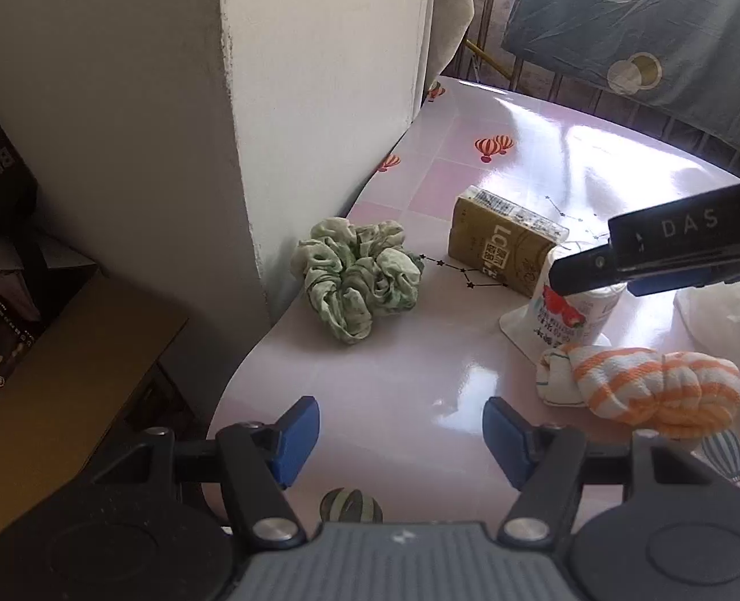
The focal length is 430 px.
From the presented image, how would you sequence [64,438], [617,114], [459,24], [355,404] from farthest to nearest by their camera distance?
[617,114]
[459,24]
[64,438]
[355,404]

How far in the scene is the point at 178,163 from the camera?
0.692ft

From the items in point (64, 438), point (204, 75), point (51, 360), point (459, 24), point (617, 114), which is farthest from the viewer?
point (617, 114)

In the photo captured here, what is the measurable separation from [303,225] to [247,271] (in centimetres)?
5.4

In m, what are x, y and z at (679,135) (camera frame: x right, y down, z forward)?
(1.103, -0.607, 1.150)

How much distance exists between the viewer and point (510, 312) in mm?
268

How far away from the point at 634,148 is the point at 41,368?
0.684 metres

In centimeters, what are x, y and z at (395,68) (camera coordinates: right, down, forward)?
(1.9, -20.5, 33.6)

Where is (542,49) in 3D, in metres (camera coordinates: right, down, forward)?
(0.554, -0.839, 1.149)

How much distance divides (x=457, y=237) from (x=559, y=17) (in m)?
1.270

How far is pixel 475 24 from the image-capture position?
1260 millimetres

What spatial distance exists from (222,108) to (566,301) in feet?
0.648

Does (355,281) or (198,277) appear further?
(198,277)

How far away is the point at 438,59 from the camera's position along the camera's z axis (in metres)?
0.460

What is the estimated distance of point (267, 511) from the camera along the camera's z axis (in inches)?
2.57

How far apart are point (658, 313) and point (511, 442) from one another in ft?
0.820

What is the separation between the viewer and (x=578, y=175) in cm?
38.8

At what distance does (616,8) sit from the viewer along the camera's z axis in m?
0.931

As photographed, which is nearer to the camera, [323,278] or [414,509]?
[414,509]

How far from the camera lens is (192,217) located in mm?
239

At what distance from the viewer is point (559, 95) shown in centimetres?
132.0

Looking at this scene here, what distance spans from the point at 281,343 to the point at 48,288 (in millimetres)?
252

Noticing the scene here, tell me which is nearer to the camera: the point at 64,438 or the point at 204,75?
the point at 204,75
